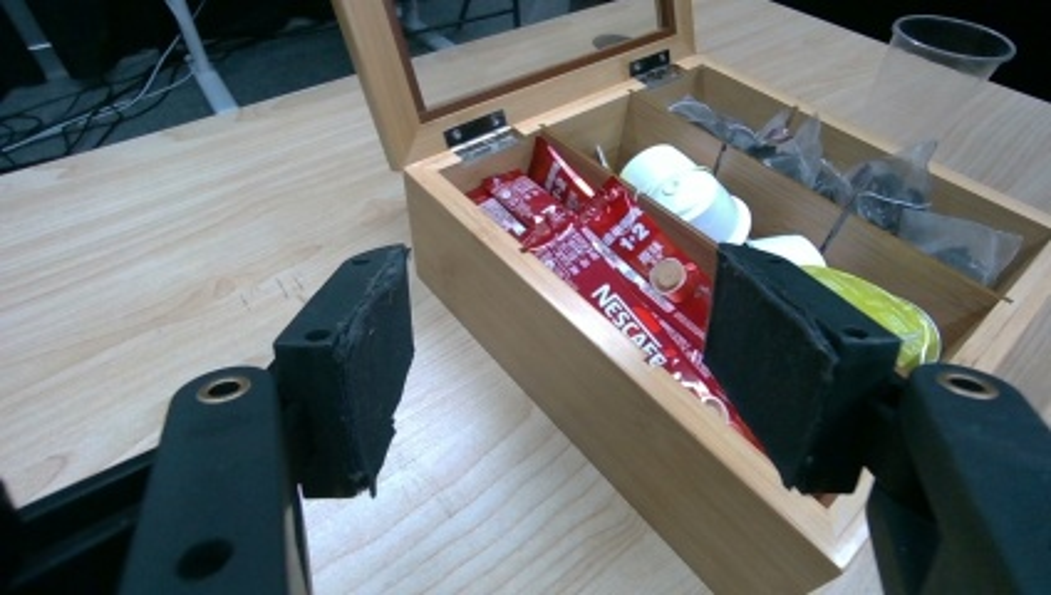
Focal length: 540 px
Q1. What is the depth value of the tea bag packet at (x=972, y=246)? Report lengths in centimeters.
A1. ~24.3 cm

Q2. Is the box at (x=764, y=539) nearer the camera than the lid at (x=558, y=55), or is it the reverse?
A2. the box

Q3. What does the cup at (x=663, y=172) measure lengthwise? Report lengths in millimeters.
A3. ~70 mm

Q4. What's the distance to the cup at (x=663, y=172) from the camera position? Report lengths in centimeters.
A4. ~28.1 cm

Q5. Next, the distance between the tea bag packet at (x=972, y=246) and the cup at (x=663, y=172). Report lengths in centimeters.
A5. ~14.4 cm

